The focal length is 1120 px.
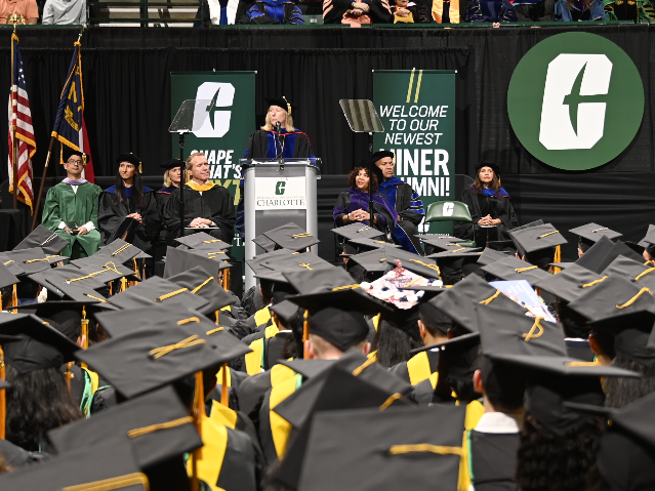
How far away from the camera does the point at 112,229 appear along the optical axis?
11.4 m

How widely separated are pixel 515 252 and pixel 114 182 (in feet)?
14.6

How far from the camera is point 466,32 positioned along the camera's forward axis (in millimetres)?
12701

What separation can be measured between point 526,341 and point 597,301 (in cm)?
98

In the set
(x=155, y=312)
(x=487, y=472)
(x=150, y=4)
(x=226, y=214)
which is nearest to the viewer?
(x=487, y=472)

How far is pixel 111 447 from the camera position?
234 cm

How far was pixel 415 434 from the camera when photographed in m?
2.37

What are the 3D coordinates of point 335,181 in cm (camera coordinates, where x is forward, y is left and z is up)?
(1210, -9, 68)

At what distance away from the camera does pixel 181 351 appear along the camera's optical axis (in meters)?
3.31

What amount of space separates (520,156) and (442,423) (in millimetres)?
10629

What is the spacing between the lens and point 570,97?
41.3 feet

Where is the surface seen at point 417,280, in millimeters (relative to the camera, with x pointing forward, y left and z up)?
(5623, -454, -175)

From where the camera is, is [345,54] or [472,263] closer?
[472,263]

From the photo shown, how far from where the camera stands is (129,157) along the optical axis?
11835mm

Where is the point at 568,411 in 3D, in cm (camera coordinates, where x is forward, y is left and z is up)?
(283, -61, -42)

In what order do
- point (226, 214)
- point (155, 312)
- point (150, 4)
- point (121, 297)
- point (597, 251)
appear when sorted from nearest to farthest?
point (155, 312), point (121, 297), point (597, 251), point (226, 214), point (150, 4)

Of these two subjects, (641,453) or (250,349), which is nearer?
(641,453)

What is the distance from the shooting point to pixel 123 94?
12.8 m

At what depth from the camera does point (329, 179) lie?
39.7 feet

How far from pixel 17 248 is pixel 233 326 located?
2650 millimetres

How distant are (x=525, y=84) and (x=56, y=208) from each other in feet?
17.3

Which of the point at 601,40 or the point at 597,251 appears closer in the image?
the point at 597,251

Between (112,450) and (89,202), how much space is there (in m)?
9.64
